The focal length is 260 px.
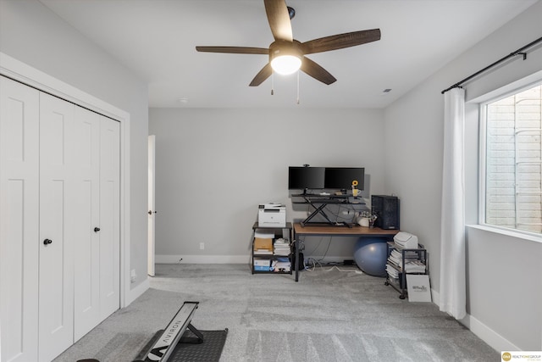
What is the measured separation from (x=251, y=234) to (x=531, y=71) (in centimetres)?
364

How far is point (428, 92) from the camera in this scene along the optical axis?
9.74ft

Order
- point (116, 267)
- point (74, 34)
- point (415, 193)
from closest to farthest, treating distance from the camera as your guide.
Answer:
point (74, 34), point (116, 267), point (415, 193)

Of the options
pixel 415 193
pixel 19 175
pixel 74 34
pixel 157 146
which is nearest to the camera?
pixel 19 175

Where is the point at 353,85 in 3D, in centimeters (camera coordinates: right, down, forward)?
(102, -119, 320)

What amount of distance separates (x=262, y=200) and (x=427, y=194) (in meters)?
2.34

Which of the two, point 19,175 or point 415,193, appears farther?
point 415,193

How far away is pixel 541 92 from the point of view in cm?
192

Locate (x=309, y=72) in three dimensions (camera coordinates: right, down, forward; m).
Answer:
(0.30, -0.84, 2.01)

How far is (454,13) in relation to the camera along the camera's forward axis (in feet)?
5.99

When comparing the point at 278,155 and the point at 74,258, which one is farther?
the point at 278,155

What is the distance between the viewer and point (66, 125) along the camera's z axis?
204cm

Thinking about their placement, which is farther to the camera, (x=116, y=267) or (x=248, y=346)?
(x=116, y=267)

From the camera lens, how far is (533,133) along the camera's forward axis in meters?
1.97

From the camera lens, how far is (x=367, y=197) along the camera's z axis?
4281 mm

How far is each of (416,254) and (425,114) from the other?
1.67 metres

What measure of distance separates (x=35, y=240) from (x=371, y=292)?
10.8 ft

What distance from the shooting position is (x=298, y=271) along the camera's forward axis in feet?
12.0

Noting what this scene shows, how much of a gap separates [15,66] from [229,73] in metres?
1.75

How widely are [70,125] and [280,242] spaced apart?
2820mm

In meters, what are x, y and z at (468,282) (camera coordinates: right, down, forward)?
(1.78, 0.92, 2.33)

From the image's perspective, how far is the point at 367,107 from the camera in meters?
4.18

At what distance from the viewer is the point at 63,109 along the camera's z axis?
2.00 m
